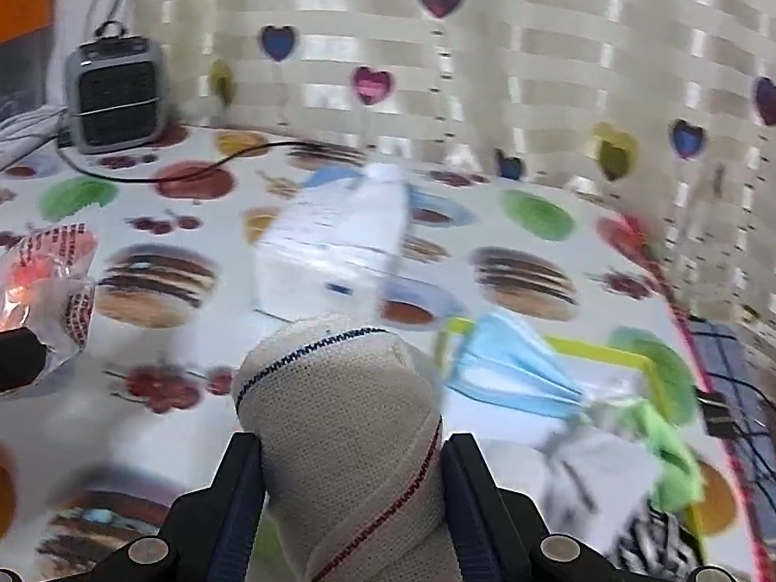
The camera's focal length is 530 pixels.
Q1. Looking at the picture, would you say the blue face mask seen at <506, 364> is left or right of the white cloth seen at <338, 404>?
A1. Right.

Q2. Is the blue face mask over 2 centimeters wide?
A2. Yes.

Q3. to bring the white cloth seen at <338, 404> to the blue face mask, closer to camera or farther from camera?
A3. Farther.

